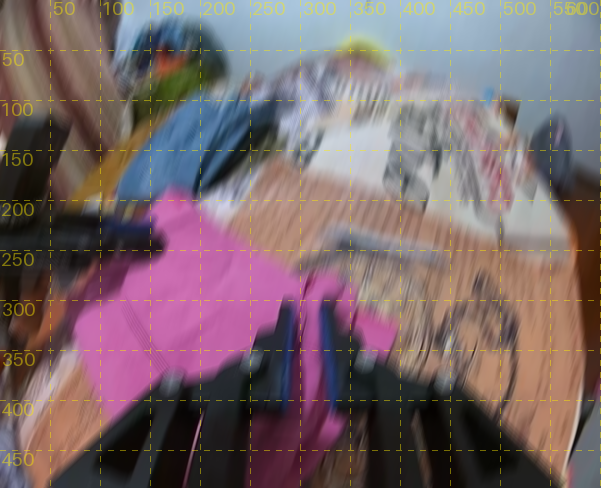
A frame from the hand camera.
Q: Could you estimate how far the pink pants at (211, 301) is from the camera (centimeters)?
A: About 15.7 cm
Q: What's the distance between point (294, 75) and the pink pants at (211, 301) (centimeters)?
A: About 62.5 cm
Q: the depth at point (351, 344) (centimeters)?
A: About 8.8 cm
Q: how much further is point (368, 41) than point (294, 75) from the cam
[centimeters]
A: About 44.3 cm
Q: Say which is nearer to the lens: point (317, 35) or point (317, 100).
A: Point (317, 100)
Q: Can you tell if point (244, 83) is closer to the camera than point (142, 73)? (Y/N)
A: Y
